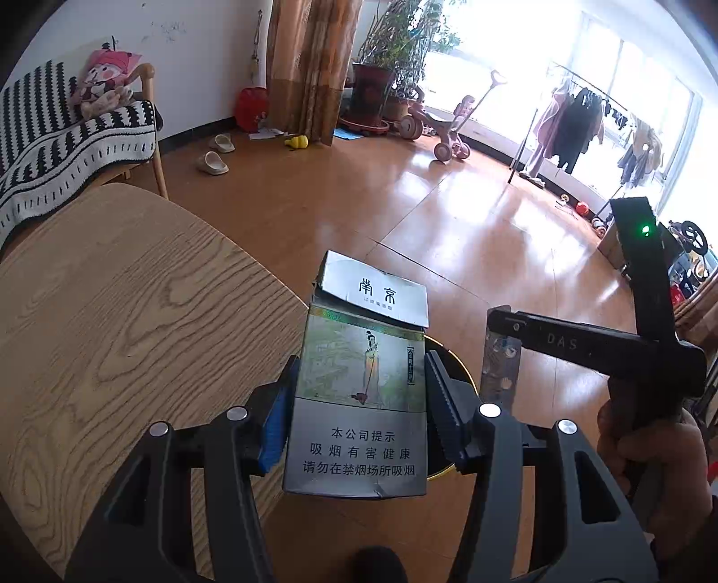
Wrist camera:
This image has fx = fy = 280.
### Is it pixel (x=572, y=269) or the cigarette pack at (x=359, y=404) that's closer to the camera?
the cigarette pack at (x=359, y=404)

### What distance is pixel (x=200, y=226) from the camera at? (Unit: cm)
24.7cm

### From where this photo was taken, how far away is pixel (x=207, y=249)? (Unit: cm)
22.7cm

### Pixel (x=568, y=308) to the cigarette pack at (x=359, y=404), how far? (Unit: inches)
52.6in

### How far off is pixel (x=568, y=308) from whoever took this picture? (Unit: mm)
1014mm

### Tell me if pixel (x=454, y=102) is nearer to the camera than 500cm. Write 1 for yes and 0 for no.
1

